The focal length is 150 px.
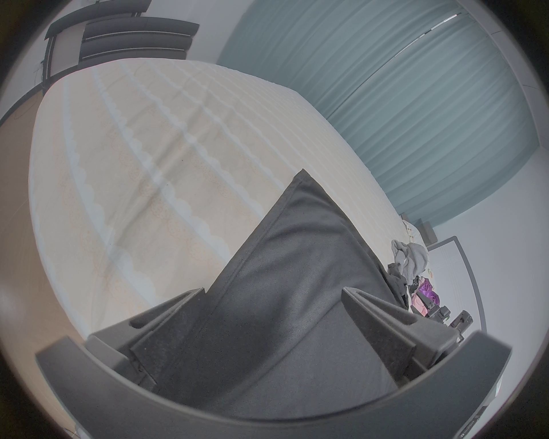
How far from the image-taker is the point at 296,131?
0.421 metres

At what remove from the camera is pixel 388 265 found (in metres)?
0.404

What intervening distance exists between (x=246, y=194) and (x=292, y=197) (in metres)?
0.086

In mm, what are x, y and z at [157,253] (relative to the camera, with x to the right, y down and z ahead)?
(-105, 30, 111)

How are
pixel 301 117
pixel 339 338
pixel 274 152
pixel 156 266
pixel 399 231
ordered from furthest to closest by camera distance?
pixel 399 231
pixel 301 117
pixel 274 152
pixel 339 338
pixel 156 266

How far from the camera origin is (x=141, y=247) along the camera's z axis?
0.343 feet

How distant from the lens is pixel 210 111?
23.5cm

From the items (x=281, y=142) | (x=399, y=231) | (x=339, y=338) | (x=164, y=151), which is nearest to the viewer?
(x=164, y=151)

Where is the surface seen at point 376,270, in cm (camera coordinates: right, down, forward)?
(25.8, 12.9, 31.8)

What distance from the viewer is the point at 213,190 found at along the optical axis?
0.569 feet

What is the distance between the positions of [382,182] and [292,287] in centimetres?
166.6

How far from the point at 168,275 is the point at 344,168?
64.2cm

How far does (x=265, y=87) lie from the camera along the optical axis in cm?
55.2

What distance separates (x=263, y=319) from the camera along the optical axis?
13.6 cm

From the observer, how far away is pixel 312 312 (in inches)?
6.83

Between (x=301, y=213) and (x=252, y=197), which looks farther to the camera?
(x=301, y=213)

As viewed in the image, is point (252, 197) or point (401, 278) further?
point (401, 278)

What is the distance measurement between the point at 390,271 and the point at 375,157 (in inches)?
51.57

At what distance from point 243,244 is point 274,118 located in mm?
386

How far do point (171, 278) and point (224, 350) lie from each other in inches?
3.18

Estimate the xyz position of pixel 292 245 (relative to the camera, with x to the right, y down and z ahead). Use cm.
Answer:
(2.5, 3.7, 20.4)

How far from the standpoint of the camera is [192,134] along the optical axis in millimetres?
189

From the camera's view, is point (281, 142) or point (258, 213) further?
point (281, 142)
